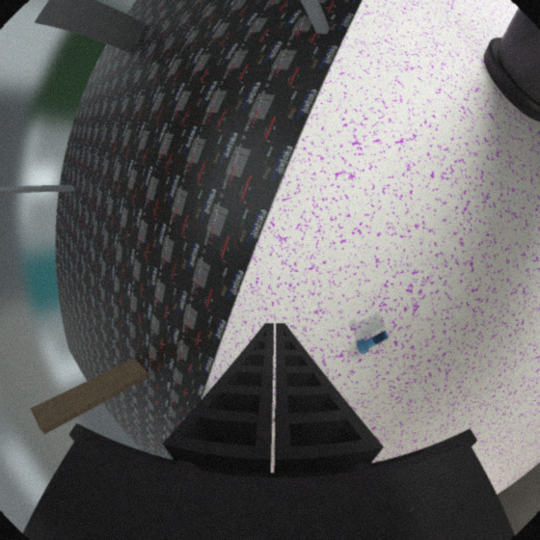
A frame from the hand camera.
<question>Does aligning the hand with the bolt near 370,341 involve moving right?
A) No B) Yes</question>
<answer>B)</answer>
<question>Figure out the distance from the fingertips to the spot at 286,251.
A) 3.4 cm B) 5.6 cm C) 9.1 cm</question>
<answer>C)</answer>
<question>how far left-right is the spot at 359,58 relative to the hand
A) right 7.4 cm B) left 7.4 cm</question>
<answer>A)</answer>
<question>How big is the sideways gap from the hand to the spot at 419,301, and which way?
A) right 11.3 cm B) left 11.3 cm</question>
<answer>A)</answer>
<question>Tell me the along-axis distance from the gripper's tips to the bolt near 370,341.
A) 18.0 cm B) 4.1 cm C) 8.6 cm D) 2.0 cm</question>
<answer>B)</answer>
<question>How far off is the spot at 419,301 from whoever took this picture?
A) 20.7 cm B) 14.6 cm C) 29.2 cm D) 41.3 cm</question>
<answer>B)</answer>
